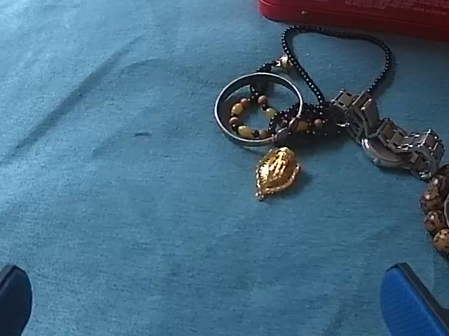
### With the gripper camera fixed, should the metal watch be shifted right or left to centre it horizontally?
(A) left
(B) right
A

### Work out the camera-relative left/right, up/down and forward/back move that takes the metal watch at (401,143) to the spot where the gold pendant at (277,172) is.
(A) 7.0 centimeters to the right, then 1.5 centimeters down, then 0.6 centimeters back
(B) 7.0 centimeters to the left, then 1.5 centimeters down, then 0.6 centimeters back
B

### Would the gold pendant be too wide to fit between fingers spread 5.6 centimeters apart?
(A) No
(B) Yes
A

